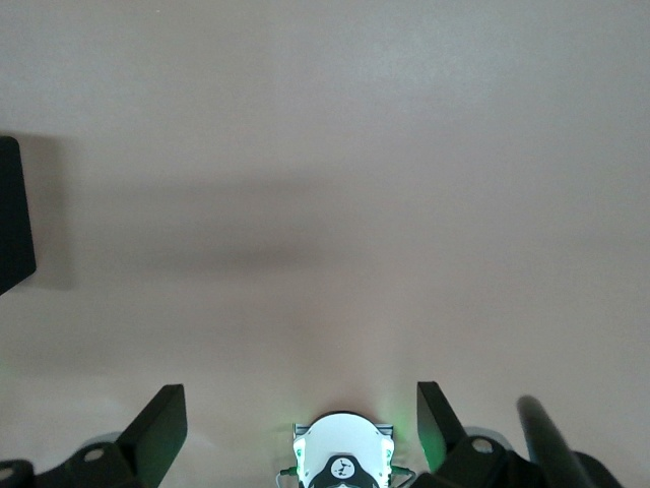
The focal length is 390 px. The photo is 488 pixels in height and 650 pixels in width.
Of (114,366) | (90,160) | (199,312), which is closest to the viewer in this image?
(90,160)

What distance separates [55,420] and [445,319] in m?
0.778

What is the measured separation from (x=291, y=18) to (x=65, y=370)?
729 mm

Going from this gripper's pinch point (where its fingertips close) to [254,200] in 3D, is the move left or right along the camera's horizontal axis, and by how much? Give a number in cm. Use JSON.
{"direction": "left", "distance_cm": 10.2}

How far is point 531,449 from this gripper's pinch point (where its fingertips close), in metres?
0.107

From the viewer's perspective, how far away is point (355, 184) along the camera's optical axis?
23.38 inches

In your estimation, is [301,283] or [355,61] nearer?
[355,61]

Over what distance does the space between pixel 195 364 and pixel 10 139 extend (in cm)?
45.8

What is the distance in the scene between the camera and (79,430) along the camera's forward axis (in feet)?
2.552

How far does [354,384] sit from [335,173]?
1.256 ft

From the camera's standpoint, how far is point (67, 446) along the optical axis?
0.793m

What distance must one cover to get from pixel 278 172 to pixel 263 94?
11.2 centimetres

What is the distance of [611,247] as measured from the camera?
1.990ft

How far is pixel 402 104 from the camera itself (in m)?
0.554

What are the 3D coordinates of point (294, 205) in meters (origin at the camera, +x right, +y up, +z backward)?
(-0.052, 0.061, -0.609)

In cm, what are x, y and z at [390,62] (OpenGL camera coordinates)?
(8.6, 25.1, -53.8)

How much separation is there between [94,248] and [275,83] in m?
0.401

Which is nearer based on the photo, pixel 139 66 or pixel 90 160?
pixel 139 66

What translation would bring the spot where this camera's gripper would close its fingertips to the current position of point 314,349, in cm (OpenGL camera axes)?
(-1.3, -12.2, -52.7)

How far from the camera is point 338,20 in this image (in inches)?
20.62

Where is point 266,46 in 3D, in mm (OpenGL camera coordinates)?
(-84, 274, -538)

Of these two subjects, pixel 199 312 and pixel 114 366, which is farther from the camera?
pixel 114 366

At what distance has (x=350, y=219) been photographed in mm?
612

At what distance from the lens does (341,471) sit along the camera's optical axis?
621 millimetres

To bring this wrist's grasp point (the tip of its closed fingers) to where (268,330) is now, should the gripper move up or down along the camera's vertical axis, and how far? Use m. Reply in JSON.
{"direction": "down", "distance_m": 0.088}

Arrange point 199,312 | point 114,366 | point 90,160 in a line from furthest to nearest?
point 114,366 → point 199,312 → point 90,160

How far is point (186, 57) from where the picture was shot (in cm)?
54.6
